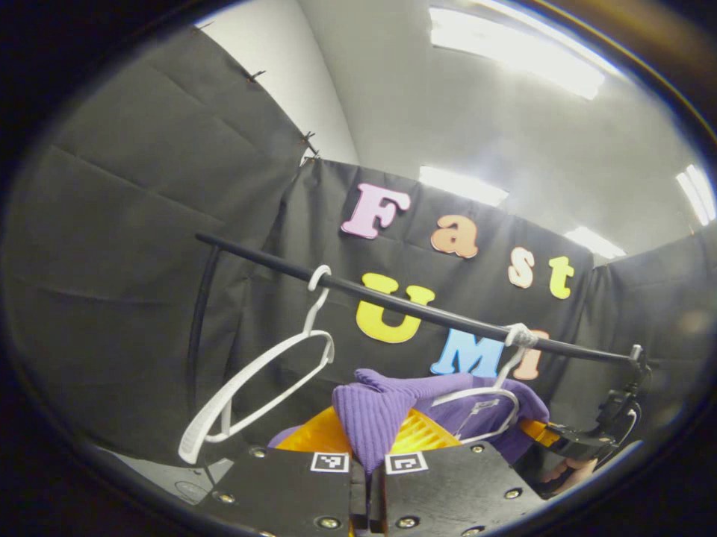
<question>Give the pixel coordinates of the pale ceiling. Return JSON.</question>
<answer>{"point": [480, 126]}</answer>
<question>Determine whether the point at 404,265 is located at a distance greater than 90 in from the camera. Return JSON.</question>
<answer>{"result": false}</answer>
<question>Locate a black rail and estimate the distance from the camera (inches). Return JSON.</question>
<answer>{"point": [420, 310], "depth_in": 11.3}</answer>
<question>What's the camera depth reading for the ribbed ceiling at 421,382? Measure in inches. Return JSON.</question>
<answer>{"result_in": null}</answer>
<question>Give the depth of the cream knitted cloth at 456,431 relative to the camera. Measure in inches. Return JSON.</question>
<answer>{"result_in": null}</answer>
